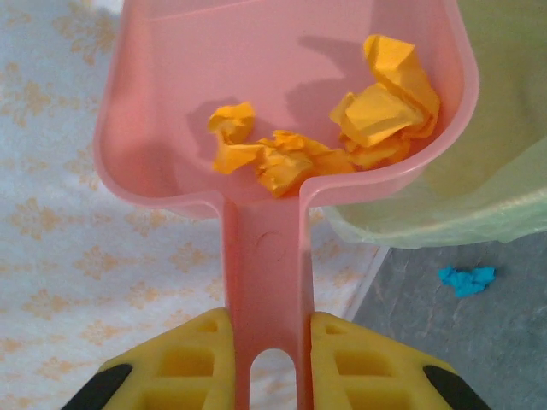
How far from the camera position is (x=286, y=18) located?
0.512 feet

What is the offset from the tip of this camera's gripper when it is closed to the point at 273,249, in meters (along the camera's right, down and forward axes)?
(-0.002, -0.021, 0.006)

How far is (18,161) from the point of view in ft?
1.14

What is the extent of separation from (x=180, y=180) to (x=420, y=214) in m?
0.12

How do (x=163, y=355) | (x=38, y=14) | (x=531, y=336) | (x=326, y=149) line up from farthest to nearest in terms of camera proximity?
(x=531, y=336) → (x=38, y=14) → (x=326, y=149) → (x=163, y=355)

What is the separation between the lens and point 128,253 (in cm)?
45.4

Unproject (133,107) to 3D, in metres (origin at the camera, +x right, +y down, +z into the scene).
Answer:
(-0.064, -0.043, 0.149)

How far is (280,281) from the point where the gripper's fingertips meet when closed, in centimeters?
1.3

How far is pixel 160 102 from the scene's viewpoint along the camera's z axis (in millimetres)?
158

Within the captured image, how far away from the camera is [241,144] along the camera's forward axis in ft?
0.45

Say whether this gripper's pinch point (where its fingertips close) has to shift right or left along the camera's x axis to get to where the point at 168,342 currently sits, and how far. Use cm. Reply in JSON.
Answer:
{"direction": "left", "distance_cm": 2.4}

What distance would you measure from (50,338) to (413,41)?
1.928ft

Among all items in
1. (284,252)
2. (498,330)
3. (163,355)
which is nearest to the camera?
(163,355)

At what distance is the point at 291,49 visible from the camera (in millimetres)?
152

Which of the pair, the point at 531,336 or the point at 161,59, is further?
the point at 531,336

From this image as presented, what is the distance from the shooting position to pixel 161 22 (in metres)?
0.17

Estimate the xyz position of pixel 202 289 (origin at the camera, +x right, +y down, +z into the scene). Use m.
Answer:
(-0.121, 0.142, 0.541)

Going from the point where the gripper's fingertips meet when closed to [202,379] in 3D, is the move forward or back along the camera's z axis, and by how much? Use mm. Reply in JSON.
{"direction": "back", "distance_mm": 34}

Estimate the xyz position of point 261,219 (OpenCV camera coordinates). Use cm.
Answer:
(-0.5, 0.5, 10.5)

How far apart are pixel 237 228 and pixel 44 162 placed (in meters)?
0.35

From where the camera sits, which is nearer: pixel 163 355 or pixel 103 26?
pixel 163 355

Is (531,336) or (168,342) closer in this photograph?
(168,342)

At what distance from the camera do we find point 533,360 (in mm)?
387

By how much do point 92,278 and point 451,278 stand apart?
0.49m

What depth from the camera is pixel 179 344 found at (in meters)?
0.07

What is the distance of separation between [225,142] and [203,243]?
1.213ft

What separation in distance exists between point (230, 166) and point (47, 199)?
0.34 metres
